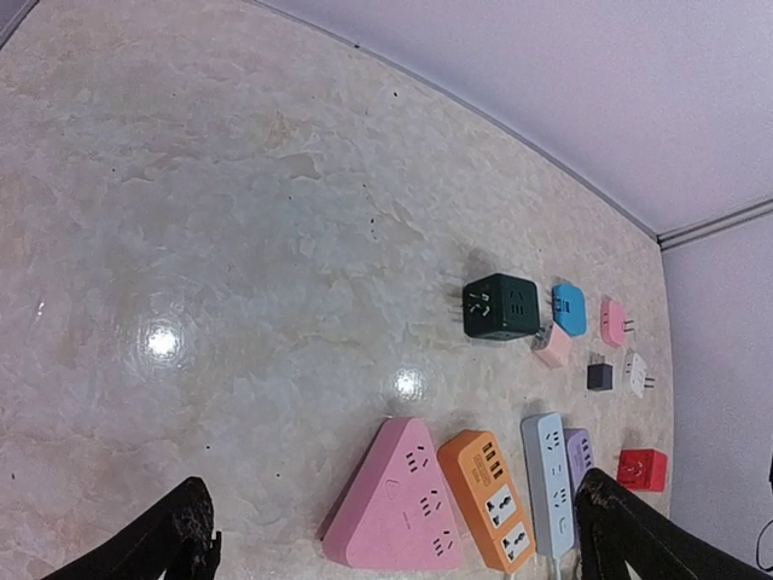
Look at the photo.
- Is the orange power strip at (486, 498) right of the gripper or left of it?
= right
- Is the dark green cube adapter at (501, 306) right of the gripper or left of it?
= right
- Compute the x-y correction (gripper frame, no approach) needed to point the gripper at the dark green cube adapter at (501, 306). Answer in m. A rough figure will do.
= right 0.11 and down 0.10
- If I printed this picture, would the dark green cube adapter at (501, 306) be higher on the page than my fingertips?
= yes
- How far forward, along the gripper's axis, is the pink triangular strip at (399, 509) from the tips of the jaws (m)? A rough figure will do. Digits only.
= 0.13
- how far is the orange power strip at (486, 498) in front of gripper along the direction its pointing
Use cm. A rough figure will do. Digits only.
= 17
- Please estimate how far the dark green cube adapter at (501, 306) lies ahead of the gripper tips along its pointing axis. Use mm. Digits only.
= 280
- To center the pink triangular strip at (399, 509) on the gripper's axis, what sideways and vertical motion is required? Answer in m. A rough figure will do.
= right 0.01 and down 0.20
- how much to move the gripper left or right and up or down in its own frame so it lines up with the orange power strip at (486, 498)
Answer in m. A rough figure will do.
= right 0.09 and down 0.24
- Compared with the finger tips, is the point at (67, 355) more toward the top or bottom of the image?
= top
